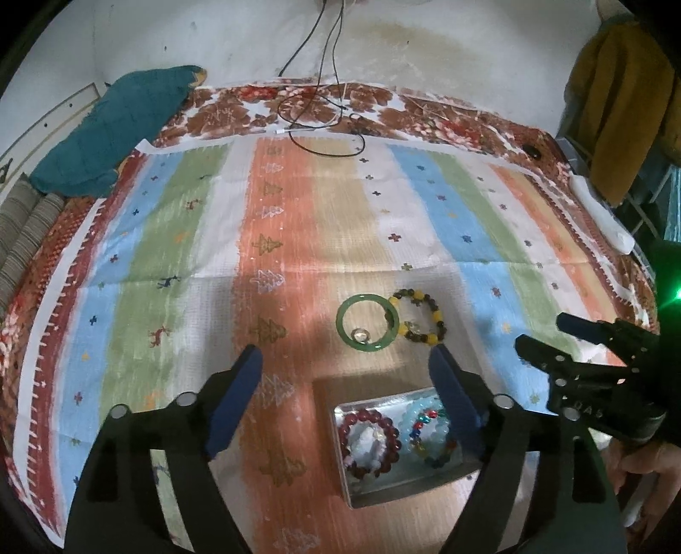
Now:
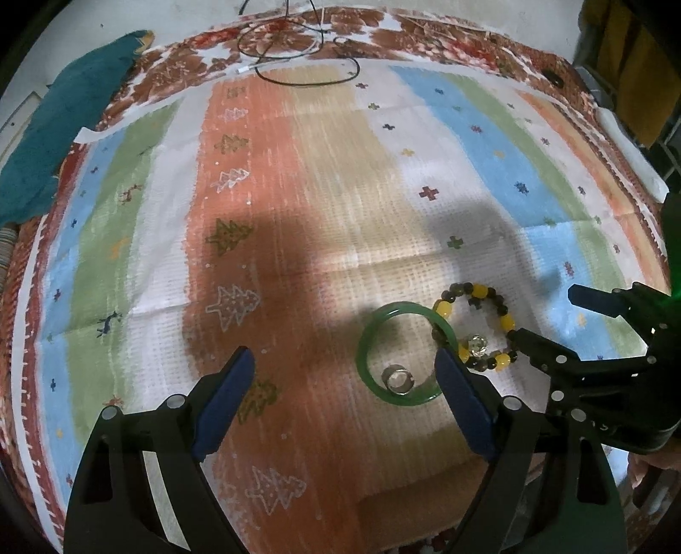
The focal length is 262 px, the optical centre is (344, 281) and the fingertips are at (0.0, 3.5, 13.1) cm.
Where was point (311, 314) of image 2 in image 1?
[313, 292]
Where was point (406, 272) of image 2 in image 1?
[372, 278]
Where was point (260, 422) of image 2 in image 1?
[272, 347]
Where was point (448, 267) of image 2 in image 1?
[399, 280]
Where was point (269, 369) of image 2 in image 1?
[282, 319]
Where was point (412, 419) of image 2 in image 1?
[367, 360]
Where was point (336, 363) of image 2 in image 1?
[323, 321]
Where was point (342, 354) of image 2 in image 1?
[327, 317]
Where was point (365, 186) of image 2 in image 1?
[354, 228]
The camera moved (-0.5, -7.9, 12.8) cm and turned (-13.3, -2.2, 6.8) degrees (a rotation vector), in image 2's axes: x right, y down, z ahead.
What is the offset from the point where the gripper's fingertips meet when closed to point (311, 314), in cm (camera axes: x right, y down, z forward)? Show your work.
Match in image 1: (313, 292)
Lens distortion: small
With the camera's turn undone = (313, 292) rotated by (13.3, 2.2, -6.8) degrees = (321, 234)
Parallax in y = 234 - 314 = -80 px
Pixels from centre = 234 - 281 = -47 px
Depth = (focal length · move down - pixels from centre · move ahead) / parallax = (262 · (-7.9) - (-47) · 12.8) / (-80) = (-2069.8 - (-601.6)) / (-80) = -1468.2 / (-80) = 18.4 cm
Right of the camera = (x - centre x) · depth / focal length = (311 - 344) · 18.4 / 262 = -2.3 cm
Down from the camera = (y - centre y) · depth / focal length = (314 - 281) · 18.4 / 262 = 2.3 cm
Offset = (right, down, depth) - fingertips = (-2.3, 2.3, 18.4) - (0.0, 3.5, 13.1) = (-2.3, -1.2, 5.3) cm
Between the fingers? no
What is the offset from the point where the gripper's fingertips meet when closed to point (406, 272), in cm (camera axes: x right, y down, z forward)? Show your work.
Match in image 1: (372, 278)
Lens distortion: small
With the camera's turn undone = (372, 278) rotated by (13.3, 2.2, -6.8) degrees = (379, 212)
Parallax in y = 212 - 272 = -60 px
Pixels from centre = 212 - 281 = -69 px
Depth = (focal length · move down - pixels from centre · move ahead) / parallax = (262 · (-7.9) - (-69) · 12.8) / (-60) = (-2069.8 - (-883.2)) / (-60) = -1186.6 / (-60) = 19.8 cm
Right of the camera = (x - centre x) · depth / focal length = (406 - 344) · 19.8 / 262 = 4.7 cm
Down from the camera = (y - centre y) · depth / focal length = (272 - 281) · 19.8 / 262 = -0.7 cm
Offset = (right, down, depth) - fingertips = (4.7, -0.7, 19.8) - (0.0, 3.5, 13.1) = (4.7, -4.2, 6.7) cm
Between the fingers? no
